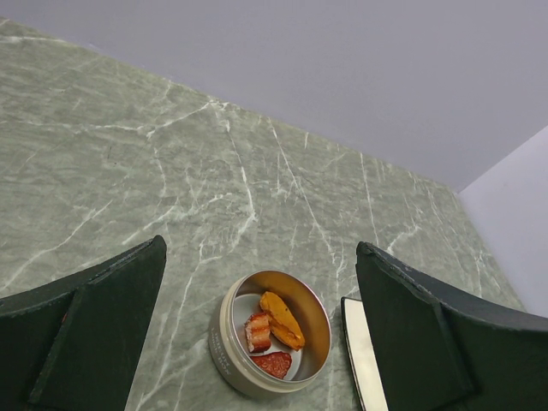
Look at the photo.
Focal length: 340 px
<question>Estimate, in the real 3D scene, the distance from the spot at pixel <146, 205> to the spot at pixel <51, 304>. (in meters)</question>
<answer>The distance is about 0.325 meters.</answer>
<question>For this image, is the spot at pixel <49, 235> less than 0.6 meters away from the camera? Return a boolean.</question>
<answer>True</answer>
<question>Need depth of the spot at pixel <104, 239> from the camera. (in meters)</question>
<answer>Close to 0.336 meters.</answer>
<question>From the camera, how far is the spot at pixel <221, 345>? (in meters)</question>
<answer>Roughly 0.293 meters from the viewpoint.</answer>
